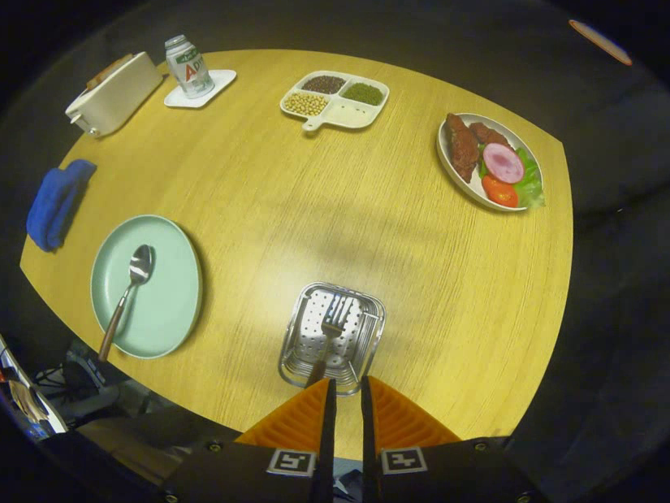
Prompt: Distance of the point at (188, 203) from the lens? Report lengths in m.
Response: 0.338

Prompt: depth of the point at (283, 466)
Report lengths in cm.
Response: 5.3

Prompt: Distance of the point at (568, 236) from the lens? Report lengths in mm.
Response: 340

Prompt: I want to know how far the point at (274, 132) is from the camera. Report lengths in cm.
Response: 36.7

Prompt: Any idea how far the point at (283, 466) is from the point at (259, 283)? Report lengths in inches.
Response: 10.8

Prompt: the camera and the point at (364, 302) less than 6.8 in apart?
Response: No

